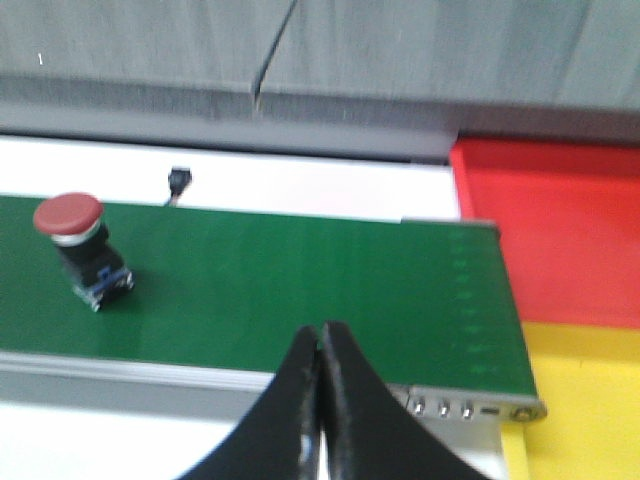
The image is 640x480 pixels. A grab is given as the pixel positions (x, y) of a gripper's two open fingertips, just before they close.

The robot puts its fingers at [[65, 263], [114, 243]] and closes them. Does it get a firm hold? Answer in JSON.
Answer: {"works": false, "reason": "too_narrow"}

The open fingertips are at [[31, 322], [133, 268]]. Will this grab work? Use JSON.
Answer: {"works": false, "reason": "misses"}

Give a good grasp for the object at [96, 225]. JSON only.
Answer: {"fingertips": [[33, 263], [129, 225]]}

